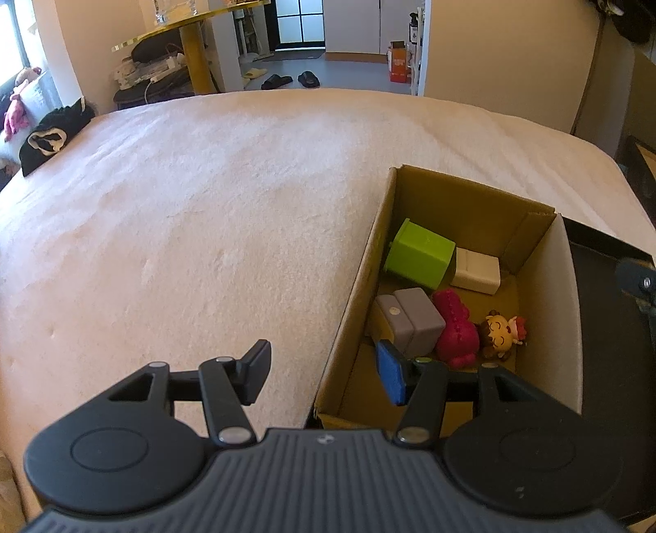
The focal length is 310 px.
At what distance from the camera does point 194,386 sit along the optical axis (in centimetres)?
9.0

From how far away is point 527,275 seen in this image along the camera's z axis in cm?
23.2

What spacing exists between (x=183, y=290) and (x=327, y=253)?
0.150 m

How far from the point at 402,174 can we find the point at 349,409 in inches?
7.17

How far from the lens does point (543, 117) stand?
1141 millimetres

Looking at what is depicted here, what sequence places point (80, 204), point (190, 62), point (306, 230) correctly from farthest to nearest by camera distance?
point (190, 62) > point (80, 204) > point (306, 230)

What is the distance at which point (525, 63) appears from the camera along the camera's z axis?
963 millimetres

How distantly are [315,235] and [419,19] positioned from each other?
5.304ft

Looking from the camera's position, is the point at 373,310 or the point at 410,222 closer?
the point at 373,310

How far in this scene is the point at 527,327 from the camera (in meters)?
0.210

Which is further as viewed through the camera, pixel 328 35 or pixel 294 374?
pixel 328 35

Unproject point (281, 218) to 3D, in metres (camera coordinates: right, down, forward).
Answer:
(-0.048, -0.061, 0.336)

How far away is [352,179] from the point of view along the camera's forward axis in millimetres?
376

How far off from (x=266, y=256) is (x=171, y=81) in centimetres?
128.2

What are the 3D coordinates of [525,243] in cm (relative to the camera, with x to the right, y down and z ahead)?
(17.7, -2.6, 22.8)

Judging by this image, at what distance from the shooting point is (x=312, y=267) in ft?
0.953

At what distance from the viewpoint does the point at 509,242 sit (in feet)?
0.769

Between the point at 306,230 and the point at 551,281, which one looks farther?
the point at 306,230

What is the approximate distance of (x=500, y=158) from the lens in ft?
1.361

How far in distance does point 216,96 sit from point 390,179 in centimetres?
64.9

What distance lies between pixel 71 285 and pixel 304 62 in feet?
8.663

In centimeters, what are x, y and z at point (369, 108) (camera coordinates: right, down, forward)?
(8.7, -31.6, 52.2)

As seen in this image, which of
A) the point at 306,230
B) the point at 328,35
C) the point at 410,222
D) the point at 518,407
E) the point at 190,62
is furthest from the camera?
the point at 328,35
